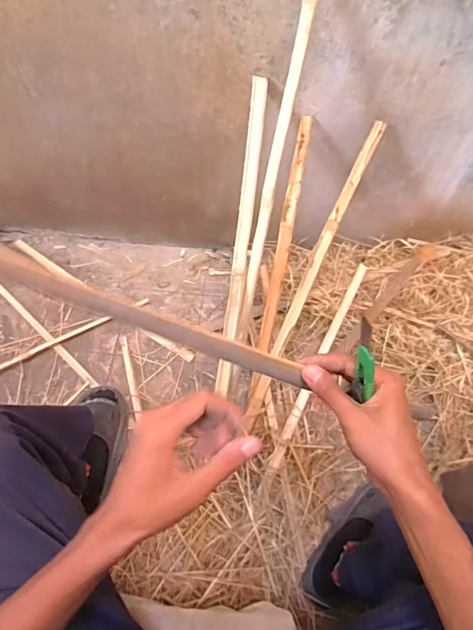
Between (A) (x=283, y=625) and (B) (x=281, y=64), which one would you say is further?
(B) (x=281, y=64)

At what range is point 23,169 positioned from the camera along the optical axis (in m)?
1.082

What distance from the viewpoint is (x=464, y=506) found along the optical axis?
85.0cm

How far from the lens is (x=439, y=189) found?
100.6 cm

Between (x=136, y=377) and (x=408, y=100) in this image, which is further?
(x=136, y=377)

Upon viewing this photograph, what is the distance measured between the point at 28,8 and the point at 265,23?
15.62 inches

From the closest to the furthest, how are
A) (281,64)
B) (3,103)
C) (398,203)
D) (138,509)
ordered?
1. (138,509)
2. (281,64)
3. (3,103)
4. (398,203)

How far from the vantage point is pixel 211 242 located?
1.245 m

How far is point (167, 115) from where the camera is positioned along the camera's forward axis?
90.5 cm

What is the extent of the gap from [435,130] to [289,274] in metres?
0.457

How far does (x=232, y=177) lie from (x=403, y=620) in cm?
86.2

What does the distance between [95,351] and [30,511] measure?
2.080 ft

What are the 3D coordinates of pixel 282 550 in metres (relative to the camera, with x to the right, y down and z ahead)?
(0.091, 0.467, 0.884)

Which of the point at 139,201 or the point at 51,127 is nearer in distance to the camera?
the point at 51,127

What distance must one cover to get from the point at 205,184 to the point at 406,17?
0.517m

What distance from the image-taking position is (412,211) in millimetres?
1067

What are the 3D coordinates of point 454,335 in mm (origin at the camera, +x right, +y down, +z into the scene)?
(516, 50, 1056)

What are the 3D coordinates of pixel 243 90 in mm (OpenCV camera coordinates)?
(13, -426, 847)

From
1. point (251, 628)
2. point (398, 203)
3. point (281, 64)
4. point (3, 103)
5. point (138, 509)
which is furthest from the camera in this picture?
point (398, 203)

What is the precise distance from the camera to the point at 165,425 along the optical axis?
1.217ft

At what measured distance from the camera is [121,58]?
80.3 cm

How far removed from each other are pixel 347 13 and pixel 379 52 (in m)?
0.086

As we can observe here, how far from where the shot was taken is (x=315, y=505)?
0.926 m
